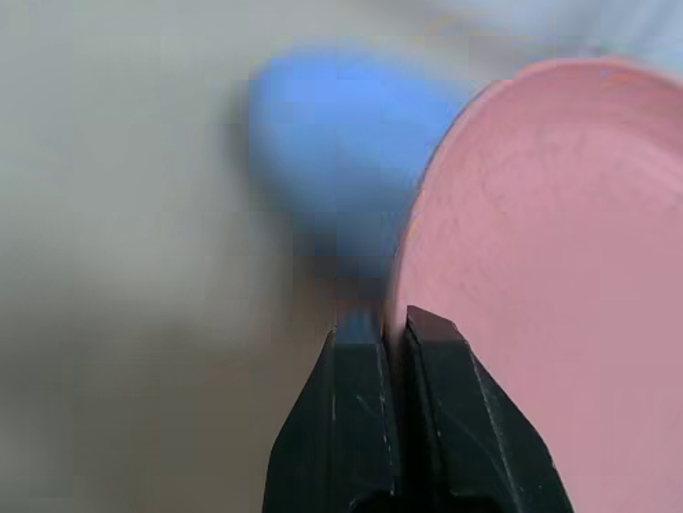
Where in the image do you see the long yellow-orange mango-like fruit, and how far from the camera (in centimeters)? I can't tell, because I don't see any long yellow-orange mango-like fruit.
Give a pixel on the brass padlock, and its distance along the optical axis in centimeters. I'd need a view that shows the brass padlock, and this one doesn't.
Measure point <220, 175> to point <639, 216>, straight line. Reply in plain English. Measured in 3D, the distance from point <220, 175> to point <639, 216> is 14.2 centimeters.
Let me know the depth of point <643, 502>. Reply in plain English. Point <643, 502> has a depth from the camera of 12.8 centimeters.
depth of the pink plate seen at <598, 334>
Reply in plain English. The pink plate seen at <598, 334> has a depth from the camera of 14.7 centimeters.
